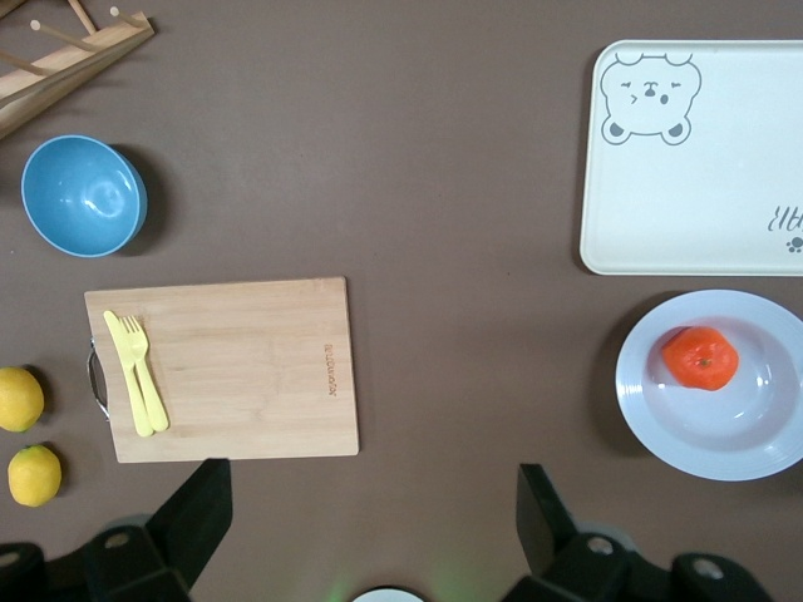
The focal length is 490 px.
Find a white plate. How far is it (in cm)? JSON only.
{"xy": [737, 432], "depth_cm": 64.1}
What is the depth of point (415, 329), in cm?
62.4
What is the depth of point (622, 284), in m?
0.610
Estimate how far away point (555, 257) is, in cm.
60.3
